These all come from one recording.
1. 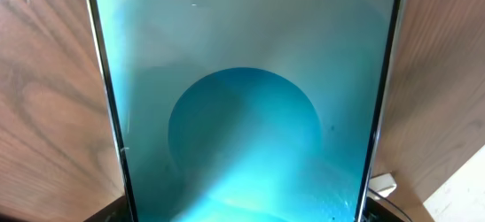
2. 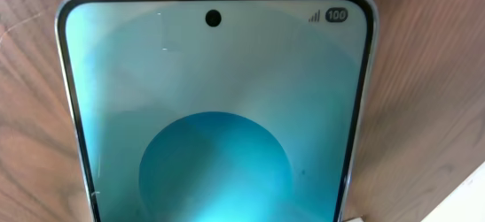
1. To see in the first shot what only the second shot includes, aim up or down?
Up.
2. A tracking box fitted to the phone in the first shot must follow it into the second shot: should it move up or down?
Down.
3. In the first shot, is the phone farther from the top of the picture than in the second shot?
No.
